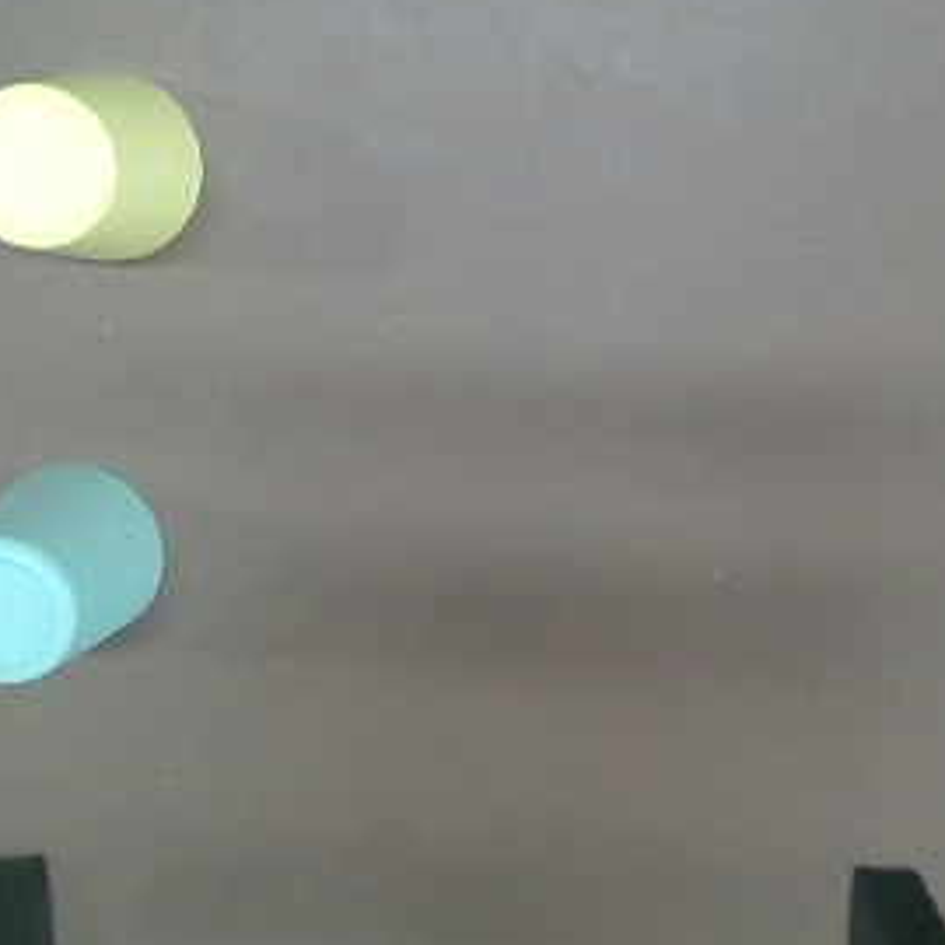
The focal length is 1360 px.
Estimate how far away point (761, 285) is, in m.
0.556
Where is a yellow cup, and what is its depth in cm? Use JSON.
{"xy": [82, 169], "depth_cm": 46.8}
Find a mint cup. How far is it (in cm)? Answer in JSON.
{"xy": [61, 565], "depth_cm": 49.8}
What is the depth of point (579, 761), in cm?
59.1
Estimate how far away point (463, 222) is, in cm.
55.2
